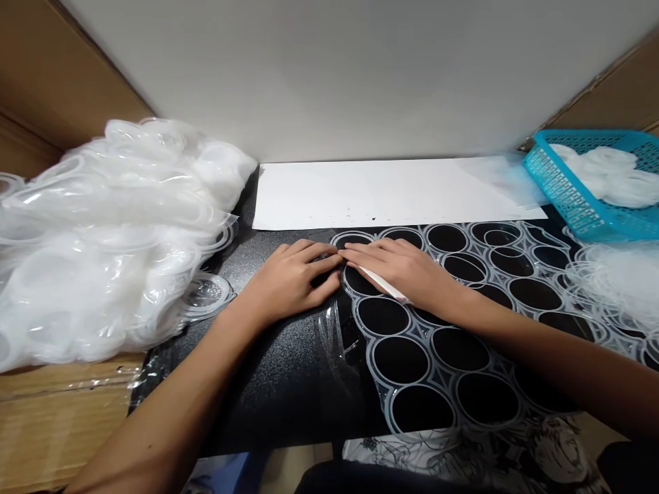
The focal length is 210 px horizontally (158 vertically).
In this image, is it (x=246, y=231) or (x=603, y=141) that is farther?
(x=603, y=141)

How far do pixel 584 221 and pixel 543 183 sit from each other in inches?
4.46

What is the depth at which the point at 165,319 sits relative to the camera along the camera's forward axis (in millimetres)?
256

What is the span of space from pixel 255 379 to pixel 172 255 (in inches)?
8.18

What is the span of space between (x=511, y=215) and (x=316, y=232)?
1.061 feet

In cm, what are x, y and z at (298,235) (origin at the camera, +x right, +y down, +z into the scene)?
(-4.8, -2.4, 32.6)

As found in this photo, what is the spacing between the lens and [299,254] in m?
0.245

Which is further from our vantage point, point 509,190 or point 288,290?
point 509,190

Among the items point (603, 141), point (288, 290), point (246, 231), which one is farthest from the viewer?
point (603, 141)

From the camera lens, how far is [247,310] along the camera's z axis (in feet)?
0.730

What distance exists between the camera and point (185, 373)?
0.202m

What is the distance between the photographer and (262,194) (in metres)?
0.361

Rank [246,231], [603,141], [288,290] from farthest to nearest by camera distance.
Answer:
[603,141], [246,231], [288,290]

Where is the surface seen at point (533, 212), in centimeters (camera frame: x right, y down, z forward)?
(34.4, -7.8, 35.2)

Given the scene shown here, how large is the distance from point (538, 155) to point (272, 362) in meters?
0.581

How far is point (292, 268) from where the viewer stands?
9.04 inches

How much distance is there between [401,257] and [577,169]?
0.400 metres

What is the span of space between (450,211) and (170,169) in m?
0.411

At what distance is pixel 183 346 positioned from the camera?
25.9 centimetres

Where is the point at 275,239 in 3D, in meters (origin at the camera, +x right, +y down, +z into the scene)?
(-0.082, -0.016, 0.323)

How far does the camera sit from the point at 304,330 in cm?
26.2

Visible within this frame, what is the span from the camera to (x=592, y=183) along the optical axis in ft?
1.118
